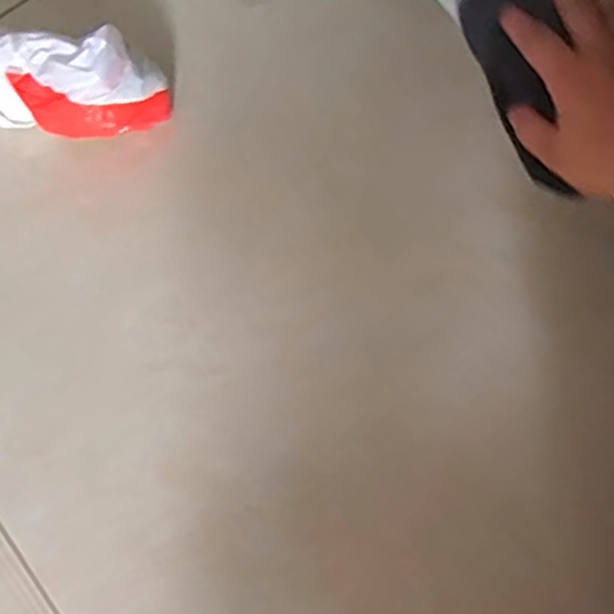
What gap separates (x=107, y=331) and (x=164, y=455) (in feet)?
0.33

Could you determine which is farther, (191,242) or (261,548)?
(191,242)

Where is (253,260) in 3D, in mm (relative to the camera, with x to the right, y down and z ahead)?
(-42, -37, 562)

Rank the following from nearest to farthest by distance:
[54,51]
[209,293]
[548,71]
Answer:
[548,71] → [54,51] → [209,293]

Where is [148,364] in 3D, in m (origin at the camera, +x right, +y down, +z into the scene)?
(-0.116, 0.042, 0.524)

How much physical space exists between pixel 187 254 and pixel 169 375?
0.10 meters

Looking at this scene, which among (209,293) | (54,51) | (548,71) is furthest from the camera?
(209,293)

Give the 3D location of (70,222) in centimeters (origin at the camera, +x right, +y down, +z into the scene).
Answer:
(-17.9, -6.4, 54.4)

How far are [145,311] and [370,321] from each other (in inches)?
6.72

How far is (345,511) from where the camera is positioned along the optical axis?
0.52 meters

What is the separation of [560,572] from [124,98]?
455mm

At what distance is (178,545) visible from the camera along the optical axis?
50.1 centimetres

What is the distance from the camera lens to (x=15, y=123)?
0.53m

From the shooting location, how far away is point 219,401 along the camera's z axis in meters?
0.52

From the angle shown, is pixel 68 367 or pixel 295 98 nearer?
pixel 68 367

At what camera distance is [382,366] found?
55.2 cm

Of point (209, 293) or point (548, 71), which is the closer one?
point (548, 71)

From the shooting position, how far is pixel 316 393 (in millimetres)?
539

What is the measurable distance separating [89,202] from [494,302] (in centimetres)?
32.0

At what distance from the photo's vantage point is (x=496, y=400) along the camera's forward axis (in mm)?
541

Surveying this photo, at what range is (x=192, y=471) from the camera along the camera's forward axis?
1.673ft

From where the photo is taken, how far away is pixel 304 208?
0.58m

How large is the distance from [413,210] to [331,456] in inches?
7.98
